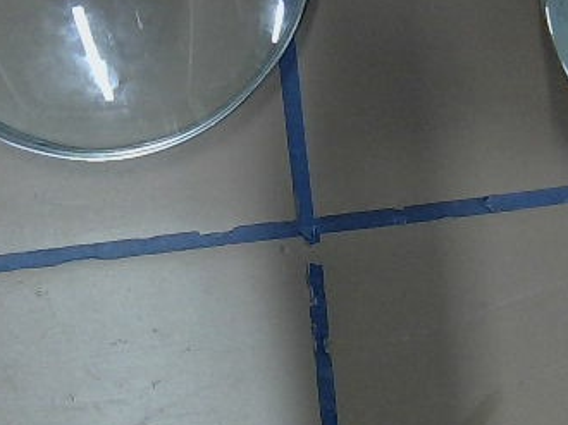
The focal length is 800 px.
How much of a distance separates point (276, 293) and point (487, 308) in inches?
4.94

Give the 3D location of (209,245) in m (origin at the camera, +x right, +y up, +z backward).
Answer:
(-0.043, -0.019, -0.456)

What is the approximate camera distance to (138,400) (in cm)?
46.6

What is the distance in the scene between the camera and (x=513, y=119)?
455mm

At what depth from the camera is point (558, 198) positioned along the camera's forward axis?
1.519 ft

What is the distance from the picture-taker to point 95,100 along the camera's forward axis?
1.446ft

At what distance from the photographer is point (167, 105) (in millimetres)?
444

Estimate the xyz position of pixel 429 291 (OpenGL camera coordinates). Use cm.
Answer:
(8.5, -4.7, -46.7)

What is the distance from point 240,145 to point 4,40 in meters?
0.14

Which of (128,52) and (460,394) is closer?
(128,52)

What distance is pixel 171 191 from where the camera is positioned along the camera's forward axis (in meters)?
0.45

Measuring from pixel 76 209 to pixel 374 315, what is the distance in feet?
0.60

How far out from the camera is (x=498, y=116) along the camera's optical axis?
45.5cm

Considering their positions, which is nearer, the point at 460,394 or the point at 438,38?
the point at 438,38

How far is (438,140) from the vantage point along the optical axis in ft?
1.49

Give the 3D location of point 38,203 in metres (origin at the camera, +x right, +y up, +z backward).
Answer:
(-0.138, 0.005, -0.447)

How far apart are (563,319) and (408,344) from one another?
93mm

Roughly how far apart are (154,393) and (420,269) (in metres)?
0.17

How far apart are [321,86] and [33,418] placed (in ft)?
0.84

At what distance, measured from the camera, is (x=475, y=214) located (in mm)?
462
